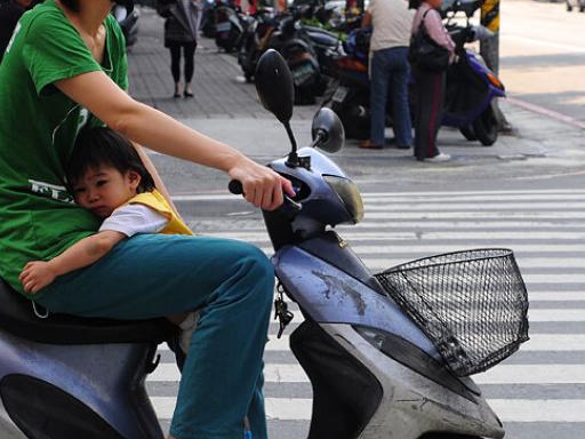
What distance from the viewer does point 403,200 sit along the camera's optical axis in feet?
48.1

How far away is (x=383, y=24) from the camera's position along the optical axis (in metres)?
18.5

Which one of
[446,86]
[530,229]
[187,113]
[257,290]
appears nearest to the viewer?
[257,290]

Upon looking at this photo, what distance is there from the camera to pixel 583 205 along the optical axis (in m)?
14.3

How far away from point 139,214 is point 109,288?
0.72 feet

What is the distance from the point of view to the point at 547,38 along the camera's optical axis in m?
46.7

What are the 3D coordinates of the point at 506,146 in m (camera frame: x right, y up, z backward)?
(2.25, 0.76, -19.44)

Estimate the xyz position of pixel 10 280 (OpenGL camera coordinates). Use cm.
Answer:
(-71, -15, -464)

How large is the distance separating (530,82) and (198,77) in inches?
215

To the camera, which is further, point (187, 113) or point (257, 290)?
point (187, 113)

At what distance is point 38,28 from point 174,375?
3518 millimetres

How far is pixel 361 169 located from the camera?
1725 centimetres

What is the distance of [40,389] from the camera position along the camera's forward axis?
4602 mm

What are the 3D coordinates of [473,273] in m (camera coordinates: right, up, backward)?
(0.44, -0.13, -4.49)

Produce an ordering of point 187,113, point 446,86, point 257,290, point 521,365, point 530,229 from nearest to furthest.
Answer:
point 257,290, point 521,365, point 530,229, point 446,86, point 187,113

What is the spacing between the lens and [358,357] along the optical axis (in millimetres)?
4471

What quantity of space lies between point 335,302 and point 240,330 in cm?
25

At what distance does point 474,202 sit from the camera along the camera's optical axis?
47.5ft

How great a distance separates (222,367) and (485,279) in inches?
26.5

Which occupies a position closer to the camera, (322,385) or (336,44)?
(322,385)

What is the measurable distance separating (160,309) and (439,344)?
2.26ft

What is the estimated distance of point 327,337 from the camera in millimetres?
4509

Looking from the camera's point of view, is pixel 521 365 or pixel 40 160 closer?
pixel 40 160
